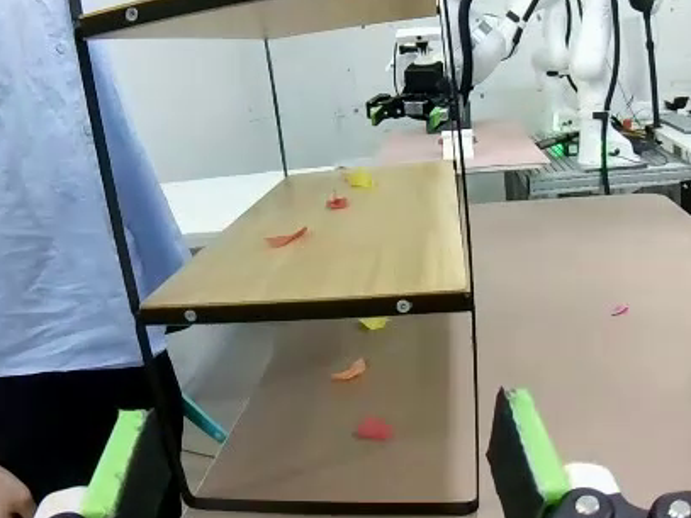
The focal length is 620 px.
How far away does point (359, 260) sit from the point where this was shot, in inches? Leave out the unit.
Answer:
15.7
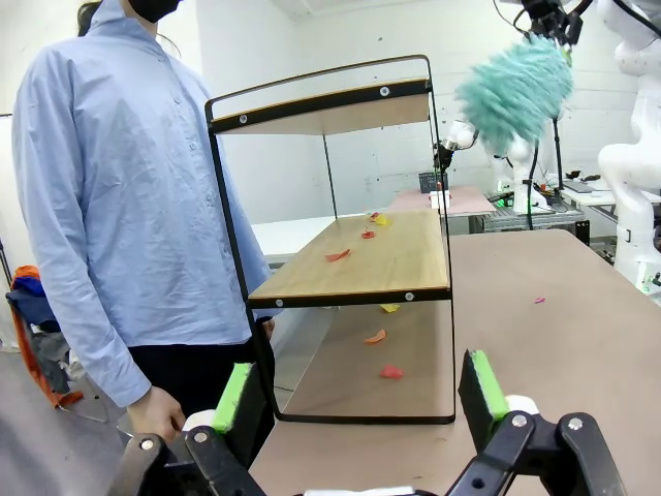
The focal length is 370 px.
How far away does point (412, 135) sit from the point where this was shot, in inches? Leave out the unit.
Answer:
131.1
